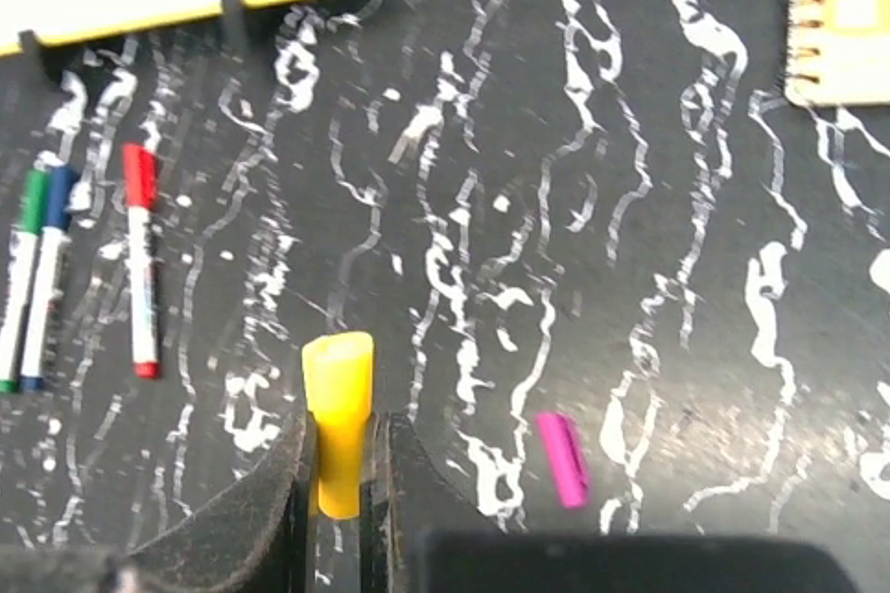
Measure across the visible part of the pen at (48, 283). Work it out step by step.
Real size: about 14.2 cm
Edge pixels: (32, 391), (66, 165)
Apparent size = sqrt((66 - 32)^2 + (391 - 165)^2) = 229 px
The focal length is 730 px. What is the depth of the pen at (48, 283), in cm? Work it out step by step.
Depth = focal length * real size / apparent size = 730 * 14.2 / 229 = 45.3 cm
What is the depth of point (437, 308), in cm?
35.5
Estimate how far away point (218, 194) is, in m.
0.415
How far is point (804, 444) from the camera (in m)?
0.288
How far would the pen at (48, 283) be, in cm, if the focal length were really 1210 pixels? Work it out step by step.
Depth = focal length * real size / apparent size = 1210 * 14.2 / 229 = 75.0 cm
